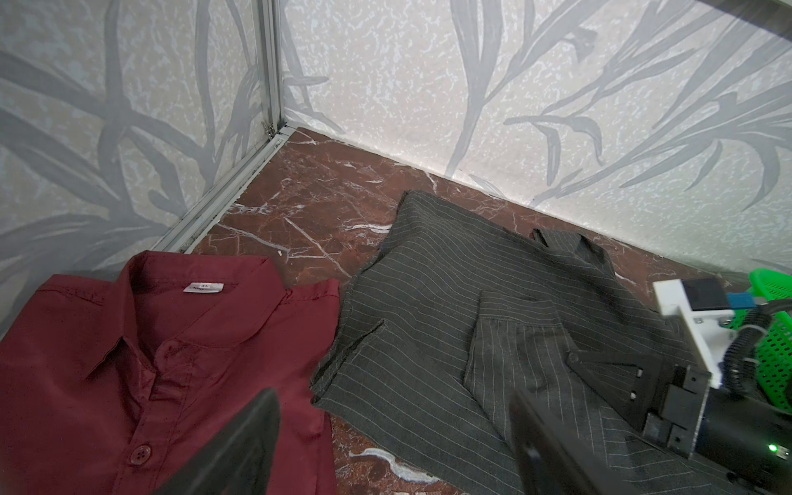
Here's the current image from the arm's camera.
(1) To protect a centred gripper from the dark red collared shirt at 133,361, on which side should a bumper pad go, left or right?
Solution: left
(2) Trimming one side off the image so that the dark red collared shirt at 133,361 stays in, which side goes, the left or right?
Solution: right
